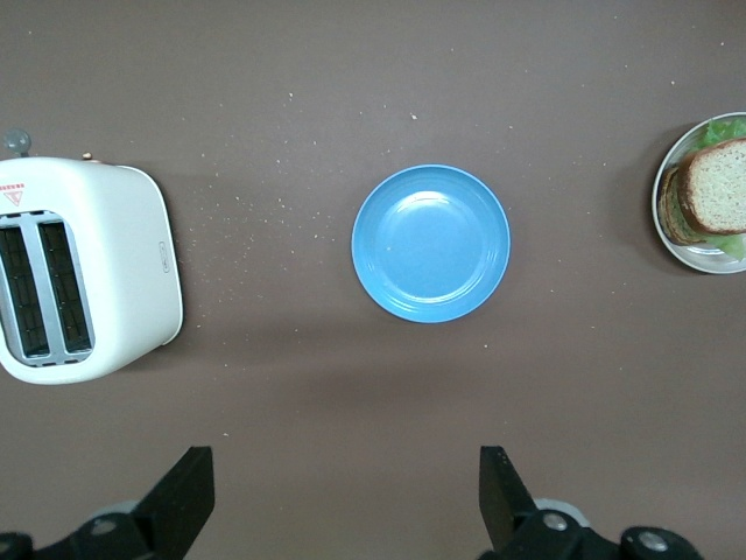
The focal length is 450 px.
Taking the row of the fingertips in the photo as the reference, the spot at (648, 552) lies below it.
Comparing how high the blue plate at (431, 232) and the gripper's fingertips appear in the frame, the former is higher.
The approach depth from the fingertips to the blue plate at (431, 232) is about 16.7 inches.
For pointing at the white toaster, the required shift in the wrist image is up.
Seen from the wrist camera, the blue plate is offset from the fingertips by 3.1 inches right.
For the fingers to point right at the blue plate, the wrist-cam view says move up.
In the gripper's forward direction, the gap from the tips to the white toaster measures 10.5 inches.
